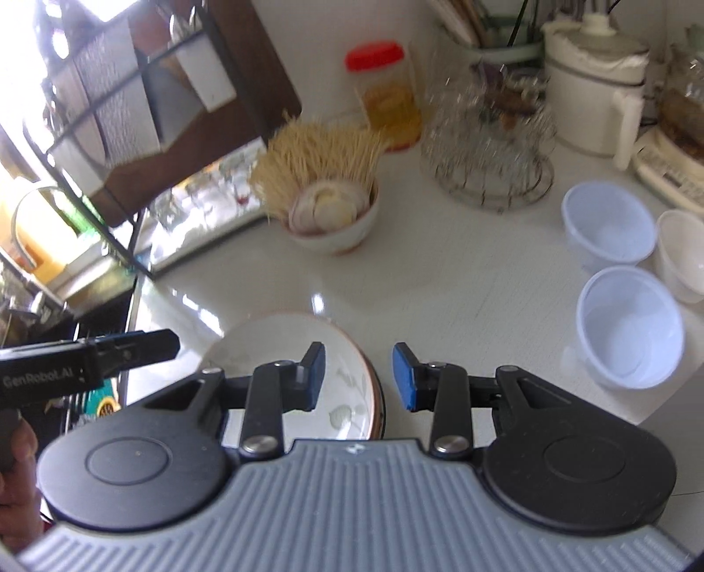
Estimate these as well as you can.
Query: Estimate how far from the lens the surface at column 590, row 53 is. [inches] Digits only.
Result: 10.2
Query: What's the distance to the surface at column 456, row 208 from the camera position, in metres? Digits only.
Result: 0.383
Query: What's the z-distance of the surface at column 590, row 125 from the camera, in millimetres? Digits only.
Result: 339
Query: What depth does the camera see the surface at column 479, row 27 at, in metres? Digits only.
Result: 0.360
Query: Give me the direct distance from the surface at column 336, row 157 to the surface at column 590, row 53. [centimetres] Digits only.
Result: 36.6
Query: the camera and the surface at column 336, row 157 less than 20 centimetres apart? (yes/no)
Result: no
